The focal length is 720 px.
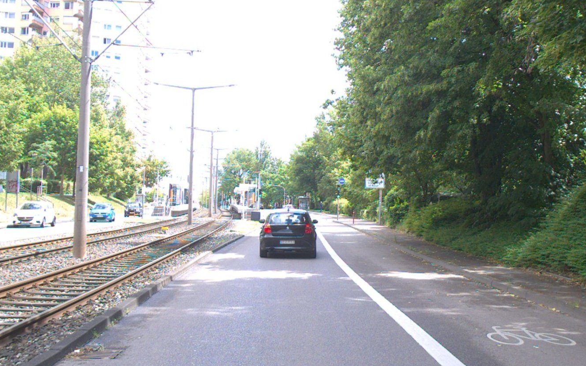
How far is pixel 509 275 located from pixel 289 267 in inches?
214

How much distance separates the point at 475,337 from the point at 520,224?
13102 mm

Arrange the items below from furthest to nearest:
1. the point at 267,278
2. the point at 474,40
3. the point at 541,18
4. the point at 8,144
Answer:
the point at 8,144 → the point at 474,40 → the point at 267,278 → the point at 541,18

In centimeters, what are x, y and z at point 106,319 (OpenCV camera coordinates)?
(-234, 164, 899)

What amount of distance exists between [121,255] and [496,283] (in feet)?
37.6

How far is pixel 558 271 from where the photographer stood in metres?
15.6

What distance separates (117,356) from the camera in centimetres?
731

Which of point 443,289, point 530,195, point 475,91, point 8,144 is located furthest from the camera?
point 8,144

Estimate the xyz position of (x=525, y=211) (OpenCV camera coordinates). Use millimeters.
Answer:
(6975, 819, 21378)

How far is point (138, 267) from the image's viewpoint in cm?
1845

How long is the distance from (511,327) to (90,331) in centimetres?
536

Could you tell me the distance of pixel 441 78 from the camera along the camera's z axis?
1944 cm

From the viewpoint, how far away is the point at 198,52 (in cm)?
2117

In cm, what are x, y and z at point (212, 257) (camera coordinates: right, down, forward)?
(-236, 209, 2107)

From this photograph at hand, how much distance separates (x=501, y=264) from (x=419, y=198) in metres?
18.8

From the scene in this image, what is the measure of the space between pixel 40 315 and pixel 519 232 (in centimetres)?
1485

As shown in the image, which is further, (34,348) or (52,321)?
(52,321)

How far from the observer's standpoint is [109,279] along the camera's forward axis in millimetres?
15281

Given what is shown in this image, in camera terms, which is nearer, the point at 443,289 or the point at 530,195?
the point at 443,289

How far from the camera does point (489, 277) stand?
49.0 feet

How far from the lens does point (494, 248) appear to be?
66.3 feet

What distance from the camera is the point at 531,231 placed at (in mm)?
20580

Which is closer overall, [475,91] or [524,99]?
[475,91]
